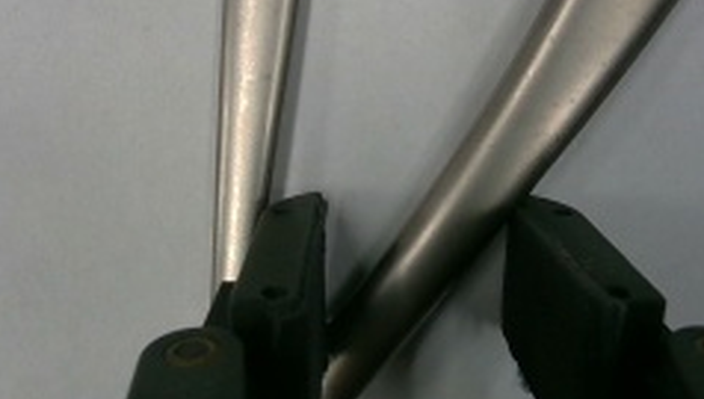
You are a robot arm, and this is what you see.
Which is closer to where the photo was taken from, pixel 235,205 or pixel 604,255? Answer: pixel 604,255
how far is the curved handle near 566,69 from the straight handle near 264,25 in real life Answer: 47 mm
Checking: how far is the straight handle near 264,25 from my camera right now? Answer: 101 mm
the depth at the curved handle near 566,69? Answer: 98 mm
